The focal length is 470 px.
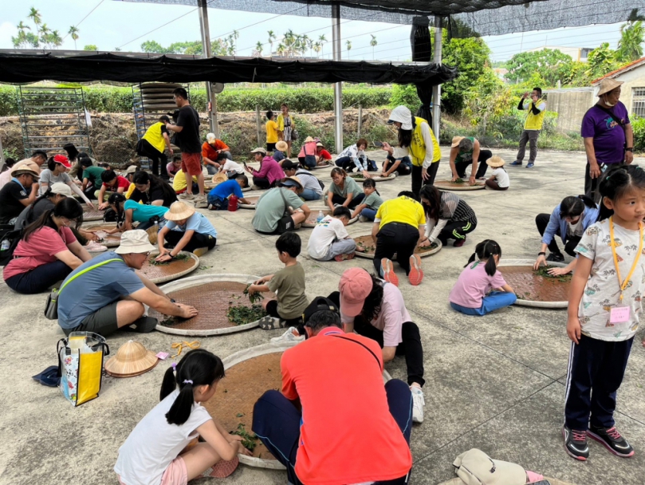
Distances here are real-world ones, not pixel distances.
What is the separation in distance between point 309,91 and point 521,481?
24948 mm

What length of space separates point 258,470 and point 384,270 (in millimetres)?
2762

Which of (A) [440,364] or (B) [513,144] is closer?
(A) [440,364]

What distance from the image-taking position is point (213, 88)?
12.4 metres

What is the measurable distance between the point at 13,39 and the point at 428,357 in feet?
295

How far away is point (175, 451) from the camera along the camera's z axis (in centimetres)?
220

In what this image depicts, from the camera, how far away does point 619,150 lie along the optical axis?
523cm

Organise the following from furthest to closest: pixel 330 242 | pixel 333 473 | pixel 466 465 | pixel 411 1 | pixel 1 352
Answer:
pixel 411 1 > pixel 330 242 > pixel 1 352 > pixel 466 465 > pixel 333 473

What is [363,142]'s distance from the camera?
432 inches

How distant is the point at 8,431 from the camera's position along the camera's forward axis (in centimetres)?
275

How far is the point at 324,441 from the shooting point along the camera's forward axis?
1.87 meters

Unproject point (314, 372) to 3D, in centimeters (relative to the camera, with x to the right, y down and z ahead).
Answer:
(-3, 56, 203)

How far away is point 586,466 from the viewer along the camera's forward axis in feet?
7.78

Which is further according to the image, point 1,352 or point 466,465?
point 1,352

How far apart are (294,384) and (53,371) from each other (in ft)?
6.85

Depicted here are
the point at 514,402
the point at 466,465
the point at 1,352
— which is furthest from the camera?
the point at 1,352

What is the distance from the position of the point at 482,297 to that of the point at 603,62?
40.7 m

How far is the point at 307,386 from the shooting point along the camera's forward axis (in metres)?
2.01

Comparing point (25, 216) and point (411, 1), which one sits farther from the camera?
point (411, 1)

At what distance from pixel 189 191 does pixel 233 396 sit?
22.3ft

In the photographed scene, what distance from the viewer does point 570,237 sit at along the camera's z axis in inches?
198

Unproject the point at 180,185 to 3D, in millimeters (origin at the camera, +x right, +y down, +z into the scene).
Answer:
(-2892, -1162, 9484)

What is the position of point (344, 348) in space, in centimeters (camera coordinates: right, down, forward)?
(10, 47, 208)
